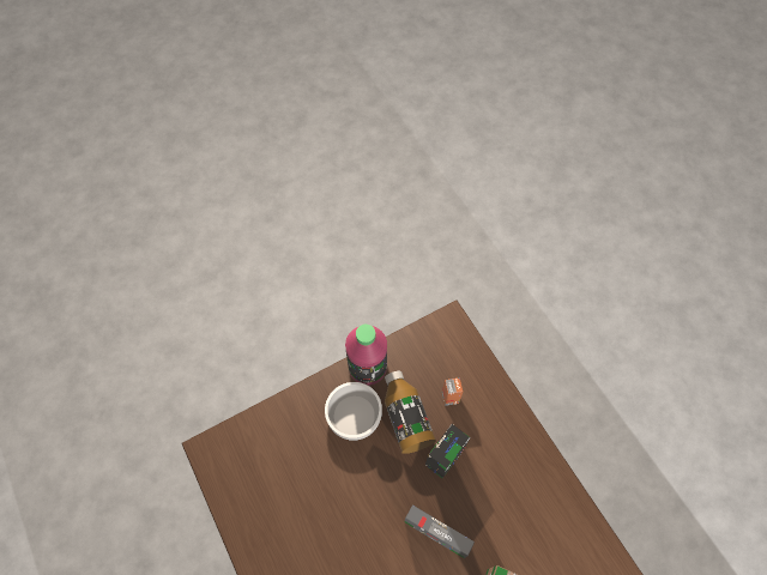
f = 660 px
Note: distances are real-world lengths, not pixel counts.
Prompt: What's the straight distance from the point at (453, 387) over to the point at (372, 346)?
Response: 152 mm.

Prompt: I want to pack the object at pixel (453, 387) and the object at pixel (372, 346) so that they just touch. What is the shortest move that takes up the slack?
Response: 101 mm.

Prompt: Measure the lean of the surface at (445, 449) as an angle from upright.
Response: 90°.

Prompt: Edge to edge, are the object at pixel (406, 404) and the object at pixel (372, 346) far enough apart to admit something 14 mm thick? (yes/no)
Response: No.

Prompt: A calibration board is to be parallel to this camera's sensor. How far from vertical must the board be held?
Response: 63°.

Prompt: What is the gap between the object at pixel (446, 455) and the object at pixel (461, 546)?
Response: 66 mm.

